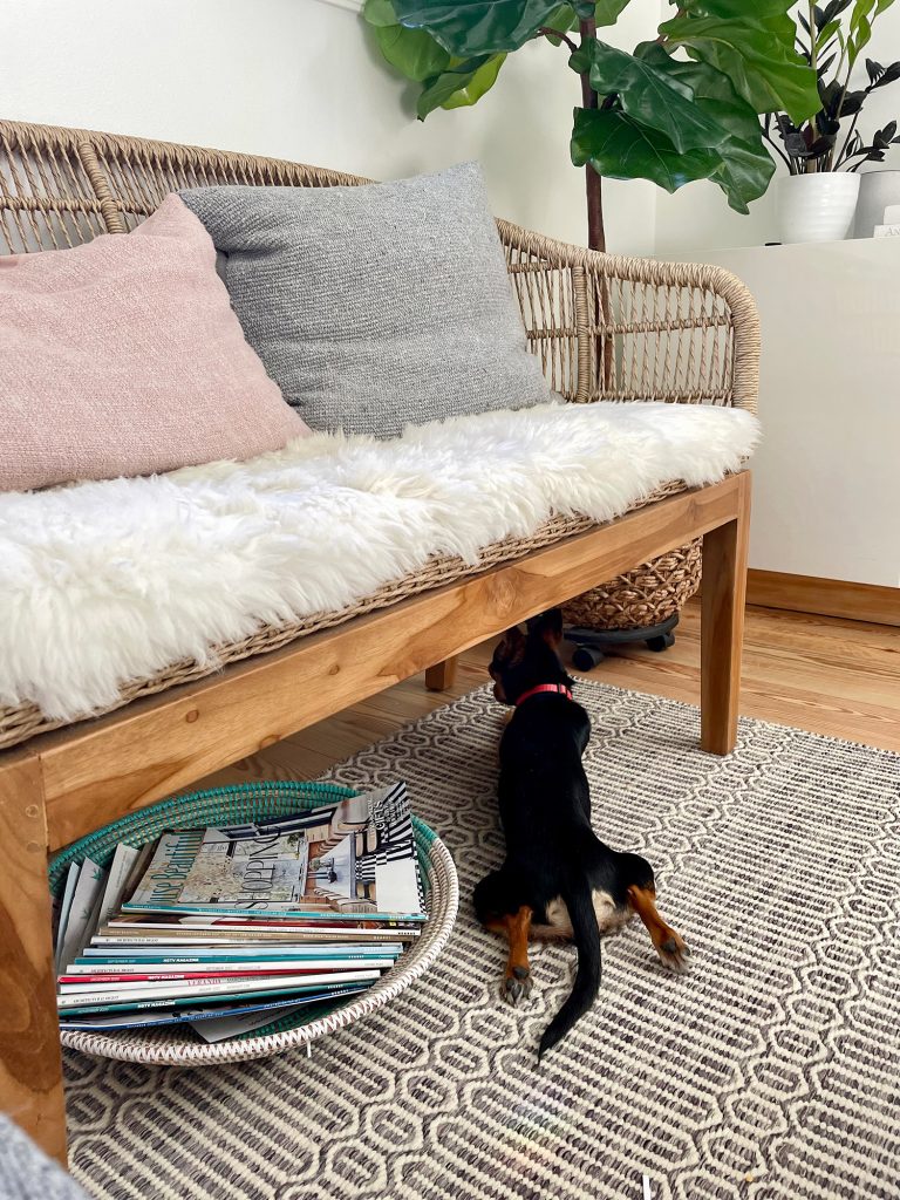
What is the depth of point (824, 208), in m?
1.85
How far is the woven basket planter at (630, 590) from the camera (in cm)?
171.4
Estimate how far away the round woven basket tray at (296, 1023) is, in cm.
86.5
